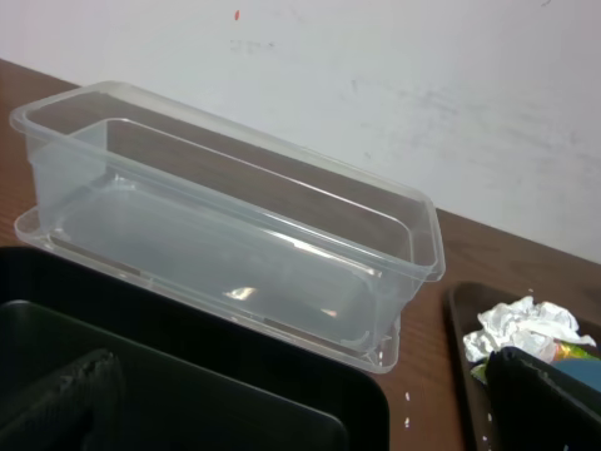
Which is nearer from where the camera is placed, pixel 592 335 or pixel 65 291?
pixel 65 291

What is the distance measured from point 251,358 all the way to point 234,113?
417 millimetres

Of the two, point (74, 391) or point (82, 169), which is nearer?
point (74, 391)

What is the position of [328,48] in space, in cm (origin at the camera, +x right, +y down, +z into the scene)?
(3.7, -23.3, 53.3)

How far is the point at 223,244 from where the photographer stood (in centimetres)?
31.0

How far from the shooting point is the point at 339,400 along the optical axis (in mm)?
266

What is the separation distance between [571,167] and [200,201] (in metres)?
0.533

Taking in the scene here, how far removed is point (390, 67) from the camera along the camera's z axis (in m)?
0.533

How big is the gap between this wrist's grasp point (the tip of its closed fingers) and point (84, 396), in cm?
4.6

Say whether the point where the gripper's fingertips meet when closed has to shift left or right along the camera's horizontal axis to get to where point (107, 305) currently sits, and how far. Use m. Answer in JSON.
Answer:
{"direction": "left", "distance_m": 0.128}

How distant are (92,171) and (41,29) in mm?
413

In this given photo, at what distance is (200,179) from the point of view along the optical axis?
16.37 inches

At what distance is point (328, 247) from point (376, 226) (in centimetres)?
13.1

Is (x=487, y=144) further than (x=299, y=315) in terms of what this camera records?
Yes

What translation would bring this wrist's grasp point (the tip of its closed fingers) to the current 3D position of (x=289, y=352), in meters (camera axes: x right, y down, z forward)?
(-0.006, 0.048, 0.166)

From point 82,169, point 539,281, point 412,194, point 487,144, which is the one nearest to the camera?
point 82,169

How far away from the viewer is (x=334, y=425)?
268mm

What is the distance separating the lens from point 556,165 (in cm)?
56.5

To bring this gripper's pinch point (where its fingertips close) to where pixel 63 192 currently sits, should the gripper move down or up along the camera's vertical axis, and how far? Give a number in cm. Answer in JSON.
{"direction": "up", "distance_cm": 6.1}

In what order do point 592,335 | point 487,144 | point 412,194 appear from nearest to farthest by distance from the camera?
point 412,194
point 592,335
point 487,144

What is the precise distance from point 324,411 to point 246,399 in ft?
0.176

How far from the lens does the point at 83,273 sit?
0.262 meters

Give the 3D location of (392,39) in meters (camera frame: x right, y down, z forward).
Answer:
(0.117, -0.238, 0.517)

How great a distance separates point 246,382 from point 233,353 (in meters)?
0.024

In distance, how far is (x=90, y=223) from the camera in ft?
1.102

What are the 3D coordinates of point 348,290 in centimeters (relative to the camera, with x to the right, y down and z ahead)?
(3.6, 4.9, 30.9)

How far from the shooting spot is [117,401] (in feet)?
0.316
